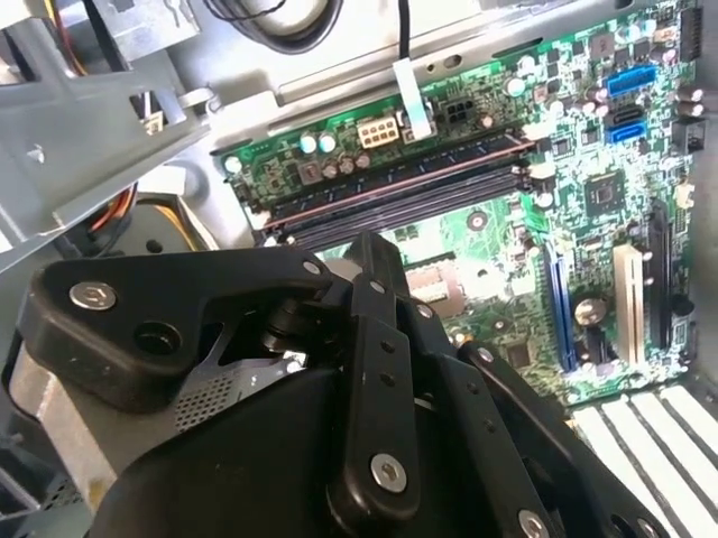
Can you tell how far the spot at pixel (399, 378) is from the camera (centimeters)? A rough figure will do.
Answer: 8 cm
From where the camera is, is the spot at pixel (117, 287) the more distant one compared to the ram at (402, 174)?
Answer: no
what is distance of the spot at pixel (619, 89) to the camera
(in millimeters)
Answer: 218 mm
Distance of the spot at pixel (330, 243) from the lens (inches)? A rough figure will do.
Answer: 10 in
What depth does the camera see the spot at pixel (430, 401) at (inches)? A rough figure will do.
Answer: 4 in
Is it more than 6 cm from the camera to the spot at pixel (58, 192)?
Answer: yes
